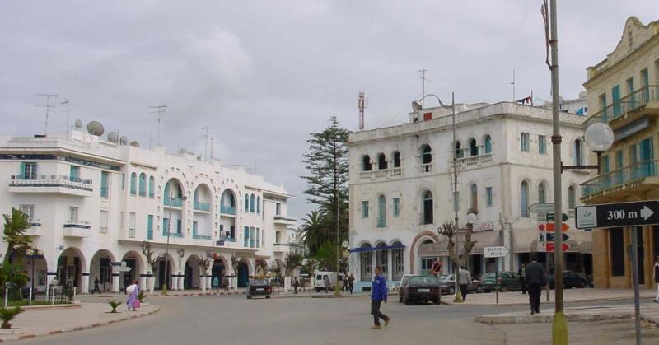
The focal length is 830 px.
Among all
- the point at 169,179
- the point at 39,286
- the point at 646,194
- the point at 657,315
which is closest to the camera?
the point at 657,315

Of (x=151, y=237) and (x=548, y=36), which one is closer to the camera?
(x=548, y=36)

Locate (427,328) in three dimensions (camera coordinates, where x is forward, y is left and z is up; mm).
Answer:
(21969, -2588, -4127)

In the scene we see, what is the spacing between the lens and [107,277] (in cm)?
7150

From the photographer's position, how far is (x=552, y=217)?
23.3 metres

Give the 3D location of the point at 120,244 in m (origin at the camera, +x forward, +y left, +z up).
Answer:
(70.56, 17.78, -6.10)

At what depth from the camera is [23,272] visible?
4144cm

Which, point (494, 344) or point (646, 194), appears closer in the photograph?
point (494, 344)

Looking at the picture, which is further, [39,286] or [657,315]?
[39,286]

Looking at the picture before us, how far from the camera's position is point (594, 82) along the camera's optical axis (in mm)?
44938

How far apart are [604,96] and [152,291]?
3950 centimetres

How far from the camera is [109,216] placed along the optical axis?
69312 mm

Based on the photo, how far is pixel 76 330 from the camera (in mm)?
24000

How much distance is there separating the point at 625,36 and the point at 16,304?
31.2 meters

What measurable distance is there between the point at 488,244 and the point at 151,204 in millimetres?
32270

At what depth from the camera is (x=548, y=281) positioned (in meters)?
25.4

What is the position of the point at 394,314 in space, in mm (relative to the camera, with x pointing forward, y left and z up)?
(29328, -2288, -5014)

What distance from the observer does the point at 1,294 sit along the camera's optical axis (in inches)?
1471

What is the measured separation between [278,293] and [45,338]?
47.5 metres

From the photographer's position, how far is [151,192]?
7394cm

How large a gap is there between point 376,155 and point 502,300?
31057 millimetres

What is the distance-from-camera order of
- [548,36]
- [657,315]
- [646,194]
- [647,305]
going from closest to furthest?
[548,36] < [657,315] < [647,305] < [646,194]

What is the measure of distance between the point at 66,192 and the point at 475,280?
32.3m
